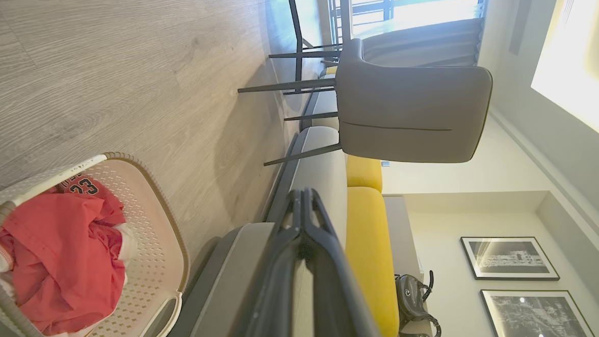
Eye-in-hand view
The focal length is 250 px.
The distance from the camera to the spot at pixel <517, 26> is 8.5 feet.
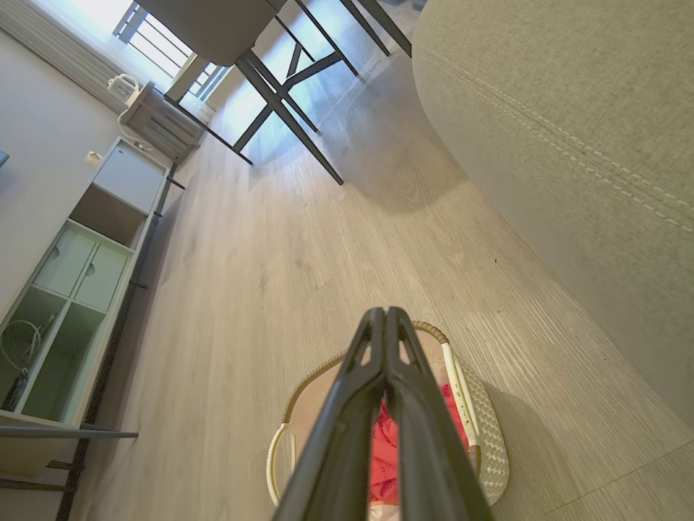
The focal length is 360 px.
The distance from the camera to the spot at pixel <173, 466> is 3.3 feet.
